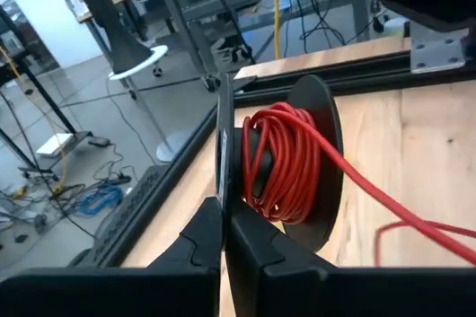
**Question:** How far laterally do the gripper fingers have to travel to be aligned with the reel @ x=302, y=155, in inches? Answer in a sentence.
**Answer:** The sideways correction needed to align the end effector with the reel @ x=302, y=155 is 1.1 inches right.

**Question:** How far back from the lens is the reel @ x=302, y=155, in inches? Answer in a sentence.
**Answer:** The distance between the lens and the reel @ x=302, y=155 is 4.2 inches.

**Question:** What vertical offset, in the gripper frame, lies between the reel @ x=302, y=155 and the gripper's approach axis, in inches? Answer in a sentence.
**Answer:** The gripper's vertical error to the reel @ x=302, y=155, expressed in its own frame, is 0.8 inches up.

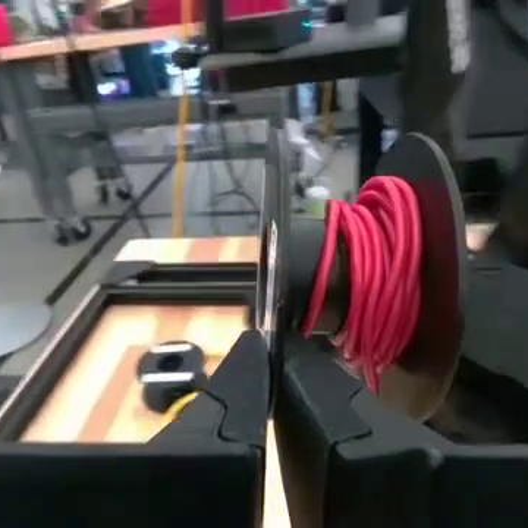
**Question:** How far laterally do the gripper fingers have to travel to be aligned with the round black reel @ x=417, y=279, in inches? Answer in a sentence.
**Answer:** The sideways correction needed to align the end effector with the round black reel @ x=417, y=279 is 1.3 inches right.

**Question:** How far back from the lens is the round black reel @ x=417, y=279, in inches? Answer in a sentence.
**Answer:** The distance between the lens and the round black reel @ x=417, y=279 is 4.2 inches.

**Question:** What vertical offset, in the gripper frame, lies between the round black reel @ x=417, y=279 and the gripper's approach axis, in inches? Answer in a sentence.
**Answer:** The gripper's vertical error to the round black reel @ x=417, y=279, expressed in its own frame, is 0.7 inches up.

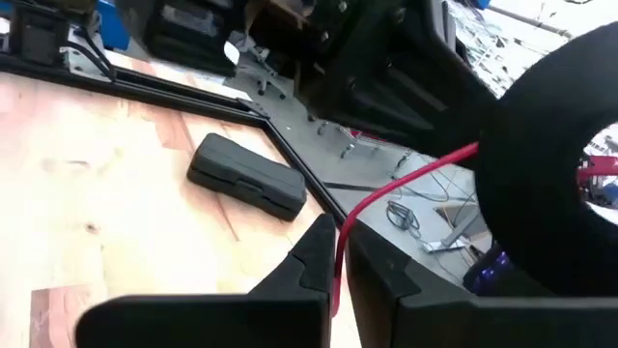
**Question:** How far laterally do the gripper fingers have to travel to be aligned with the reel @ x=550, y=184, in inches? Answer in a sentence.
**Answer:** The sideways correction needed to align the end effector with the reel @ x=550, y=184 is 1.8 inches right.

**Question:** How far back from the lens is the reel @ x=550, y=184, in inches? Answer in a sentence.
**Answer:** The distance between the lens and the reel @ x=550, y=184 is 2.9 inches.

**Question:** What vertical offset, in the gripper frame, lies between the reel @ x=550, y=184 and the gripper's approach axis, in inches? Answer in a sentence.
**Answer:** The gripper's vertical error to the reel @ x=550, y=184, expressed in its own frame, is 1.1 inches up.

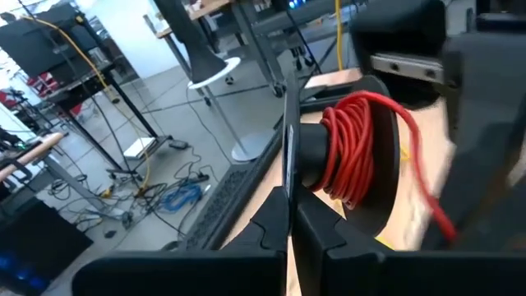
**Question:** How far laterally do the gripper fingers have to travel to be aligned with the black reel @ x=384, y=168, in inches? Answer in a sentence.
**Answer:** The sideways correction needed to align the end effector with the black reel @ x=384, y=168 is 1.4 inches right.

**Question:** How far back from the lens is the black reel @ x=384, y=168, in inches? Answer in a sentence.
**Answer:** The distance between the lens and the black reel @ x=384, y=168 is 4.0 inches.

**Question:** What vertical offset, in the gripper frame, lies between the black reel @ x=384, y=168 and the gripper's approach axis, in inches? Answer in a sentence.
**Answer:** The gripper's vertical error to the black reel @ x=384, y=168, expressed in its own frame, is 0.6 inches up.

